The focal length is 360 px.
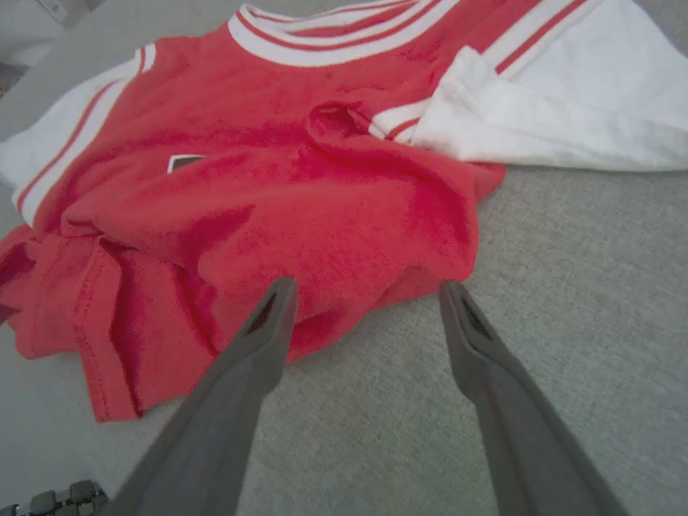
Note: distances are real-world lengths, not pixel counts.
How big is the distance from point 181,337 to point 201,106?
0.122 metres

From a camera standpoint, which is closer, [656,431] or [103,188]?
[656,431]

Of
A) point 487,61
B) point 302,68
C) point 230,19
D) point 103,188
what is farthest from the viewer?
point 230,19

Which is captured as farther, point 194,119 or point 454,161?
point 194,119

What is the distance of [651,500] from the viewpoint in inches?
3.91

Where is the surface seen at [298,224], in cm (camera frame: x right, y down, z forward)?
(-1.7, -1.3, 13.4)

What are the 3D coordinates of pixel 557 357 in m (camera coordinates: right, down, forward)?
(0.073, 0.034, 0.119)

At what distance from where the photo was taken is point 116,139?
7.45 inches

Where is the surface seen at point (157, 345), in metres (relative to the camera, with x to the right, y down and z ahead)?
(-0.081, 0.038, 0.158)

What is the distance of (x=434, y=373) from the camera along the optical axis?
129 mm

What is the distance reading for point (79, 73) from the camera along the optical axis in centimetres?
28.2

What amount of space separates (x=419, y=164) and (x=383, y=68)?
7.9cm

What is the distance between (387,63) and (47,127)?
19.2 cm

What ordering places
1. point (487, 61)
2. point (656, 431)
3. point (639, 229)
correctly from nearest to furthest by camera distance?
point (656, 431)
point (639, 229)
point (487, 61)

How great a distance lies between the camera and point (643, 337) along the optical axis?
0.113 metres

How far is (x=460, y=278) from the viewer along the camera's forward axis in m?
0.136

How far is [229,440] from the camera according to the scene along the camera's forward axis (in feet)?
0.207

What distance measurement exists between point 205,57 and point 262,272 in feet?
0.565

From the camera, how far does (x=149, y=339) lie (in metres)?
0.160

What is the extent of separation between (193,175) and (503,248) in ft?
0.445

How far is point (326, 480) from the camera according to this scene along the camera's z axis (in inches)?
5.10

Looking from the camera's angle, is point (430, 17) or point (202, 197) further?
point (430, 17)

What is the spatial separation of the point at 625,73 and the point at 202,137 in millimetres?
201
